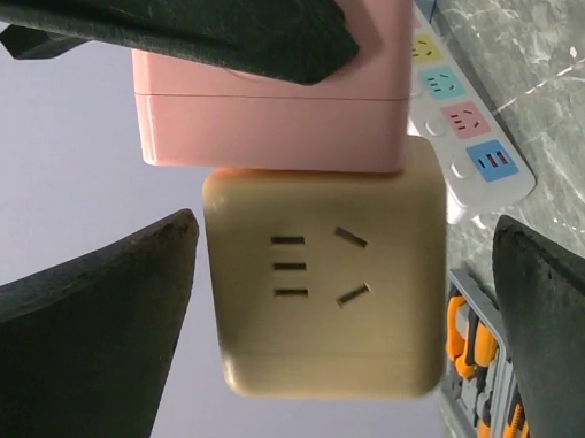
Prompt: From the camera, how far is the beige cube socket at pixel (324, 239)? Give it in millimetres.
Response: about 109 millimetres

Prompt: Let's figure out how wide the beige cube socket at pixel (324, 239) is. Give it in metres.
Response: about 0.054 metres

